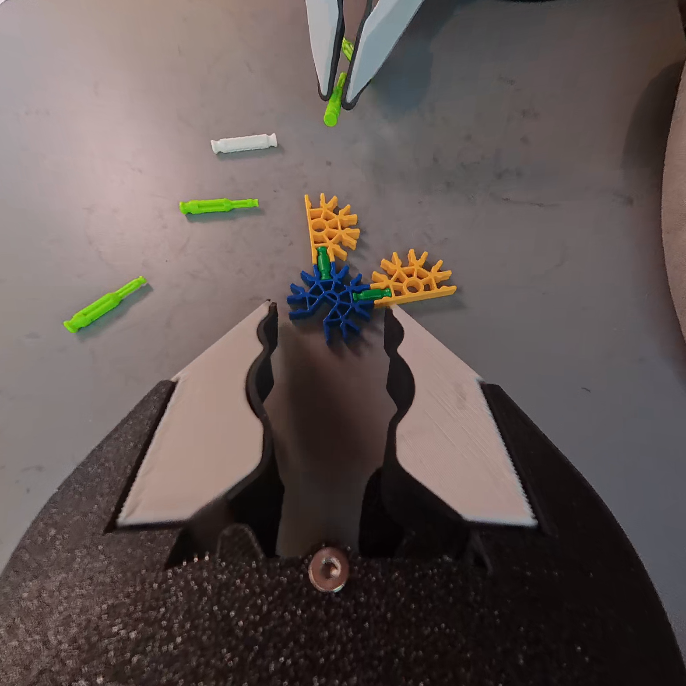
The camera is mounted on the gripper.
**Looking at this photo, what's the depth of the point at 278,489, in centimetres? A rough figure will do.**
Approximately 13 cm.

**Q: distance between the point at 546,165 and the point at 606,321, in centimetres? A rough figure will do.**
Approximately 9 cm.

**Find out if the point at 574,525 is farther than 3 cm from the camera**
Yes.

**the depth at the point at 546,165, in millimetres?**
Approximately 190 mm.

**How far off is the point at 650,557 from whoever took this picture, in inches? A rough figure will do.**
Approximately 5 in.

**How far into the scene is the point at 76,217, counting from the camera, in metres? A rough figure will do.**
Approximately 0.17 m.

